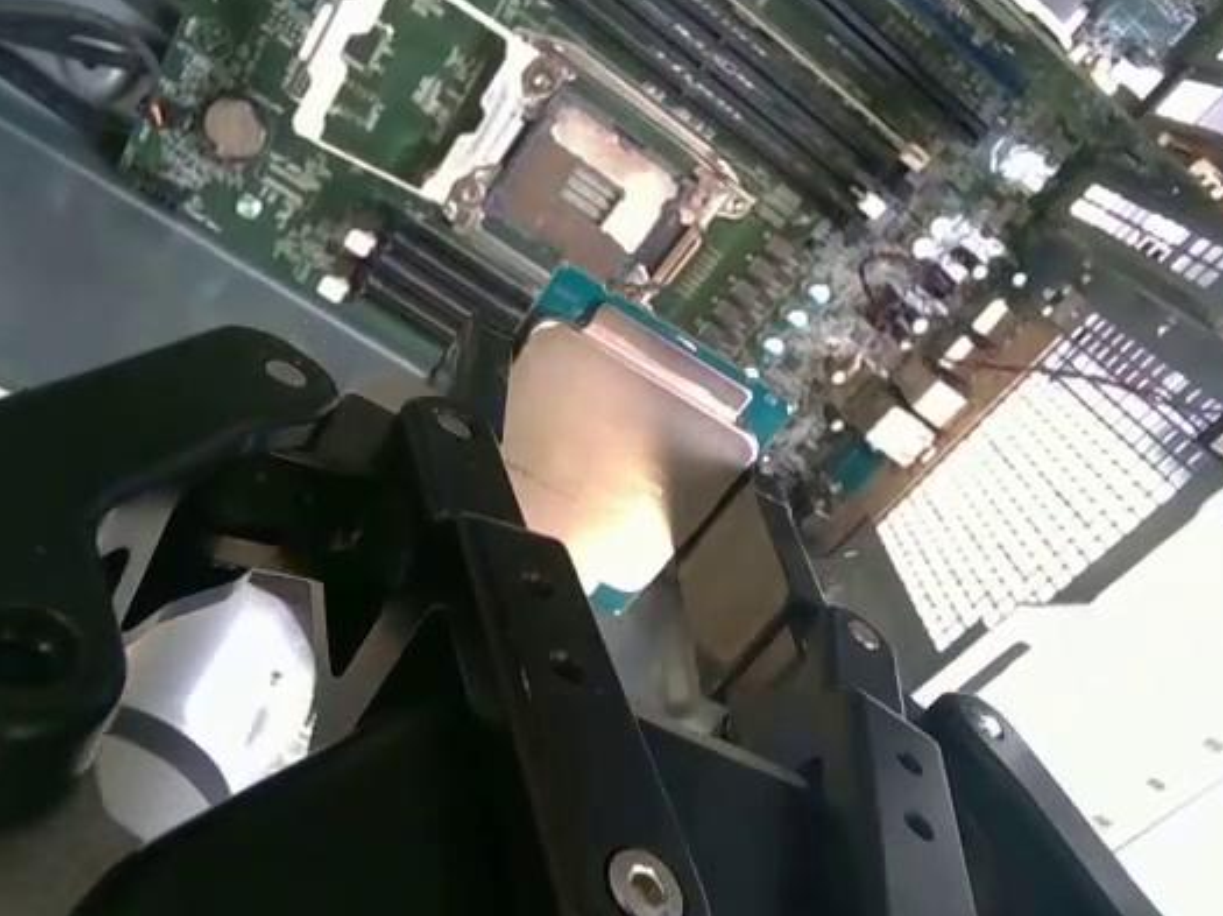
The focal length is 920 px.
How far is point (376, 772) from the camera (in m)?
0.07
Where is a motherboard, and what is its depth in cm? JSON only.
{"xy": [790, 127], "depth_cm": 32.0}
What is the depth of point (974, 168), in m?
0.33
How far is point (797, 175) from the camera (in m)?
0.33
